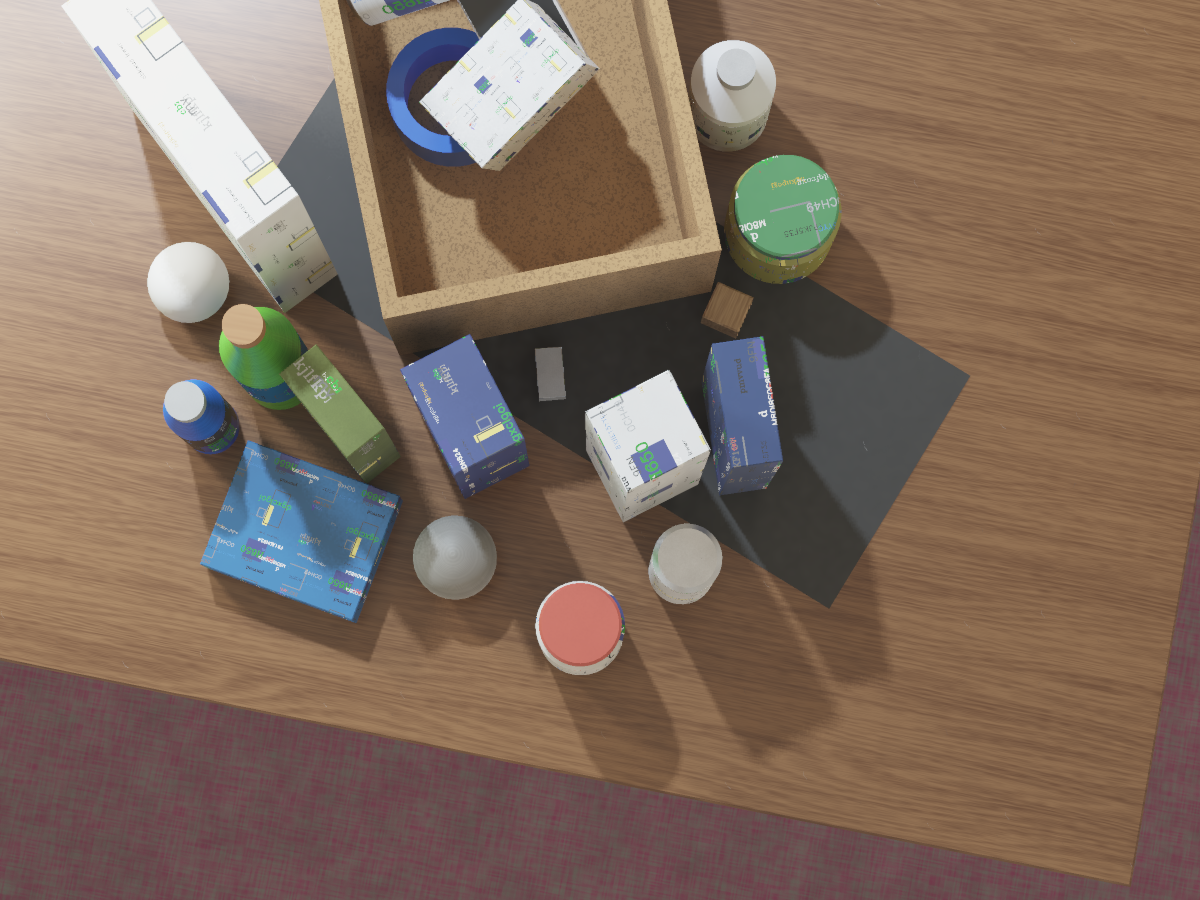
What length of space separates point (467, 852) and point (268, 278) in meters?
1.108

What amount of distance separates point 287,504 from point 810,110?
53.9cm

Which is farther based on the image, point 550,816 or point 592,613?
point 550,816

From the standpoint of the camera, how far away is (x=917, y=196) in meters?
2.139

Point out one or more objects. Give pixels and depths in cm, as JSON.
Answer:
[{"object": "box", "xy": [741, 416], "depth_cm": 192.6}]

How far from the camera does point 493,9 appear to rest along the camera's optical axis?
206.0cm

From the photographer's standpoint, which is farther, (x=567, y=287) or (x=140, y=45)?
(x=567, y=287)

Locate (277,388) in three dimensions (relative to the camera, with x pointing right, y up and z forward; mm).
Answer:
(-250, 48, 2011)

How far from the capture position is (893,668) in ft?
6.857

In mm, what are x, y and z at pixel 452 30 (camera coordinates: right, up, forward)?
(-119, 339, 2101)

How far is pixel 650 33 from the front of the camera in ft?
6.658

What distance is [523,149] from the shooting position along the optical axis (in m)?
2.138

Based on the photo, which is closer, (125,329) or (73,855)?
(125,329)

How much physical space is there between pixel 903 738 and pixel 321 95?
2.327 feet

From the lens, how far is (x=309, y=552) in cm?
206.0

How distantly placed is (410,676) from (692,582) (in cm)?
26.7

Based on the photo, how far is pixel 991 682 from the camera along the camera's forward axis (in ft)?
6.854

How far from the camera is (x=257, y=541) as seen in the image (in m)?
2.061
